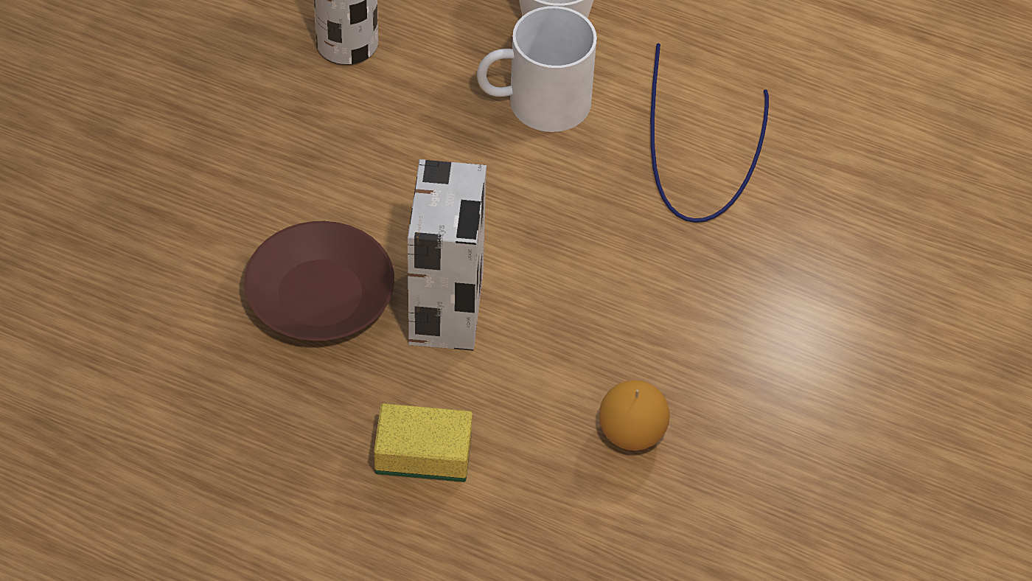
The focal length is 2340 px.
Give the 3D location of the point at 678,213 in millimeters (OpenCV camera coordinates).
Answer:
(164, -78, 2364)

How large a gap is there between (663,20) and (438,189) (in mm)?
477

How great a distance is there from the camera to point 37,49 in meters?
2.478

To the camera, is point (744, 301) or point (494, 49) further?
point (494, 49)

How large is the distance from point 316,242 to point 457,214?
226 millimetres

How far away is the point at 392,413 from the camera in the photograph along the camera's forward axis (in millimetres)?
2168

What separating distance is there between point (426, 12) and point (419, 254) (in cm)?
46.6

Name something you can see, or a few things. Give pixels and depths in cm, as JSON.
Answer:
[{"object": "plate", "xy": [319, 280], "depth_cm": 230.1}]

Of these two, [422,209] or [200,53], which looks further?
[200,53]

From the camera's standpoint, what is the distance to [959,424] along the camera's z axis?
7.302 ft

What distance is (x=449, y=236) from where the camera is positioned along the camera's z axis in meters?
2.129

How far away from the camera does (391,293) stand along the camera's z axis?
2268 millimetres

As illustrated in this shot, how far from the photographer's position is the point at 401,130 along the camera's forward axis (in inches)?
95.47

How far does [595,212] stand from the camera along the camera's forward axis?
236.7 cm

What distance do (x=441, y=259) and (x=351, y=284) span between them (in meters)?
0.179

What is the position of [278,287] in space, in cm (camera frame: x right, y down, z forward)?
(-23.3, -0.3, 229.3)

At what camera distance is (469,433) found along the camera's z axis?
7.097 feet

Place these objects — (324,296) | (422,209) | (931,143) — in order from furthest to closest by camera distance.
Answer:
1. (931,143)
2. (324,296)
3. (422,209)
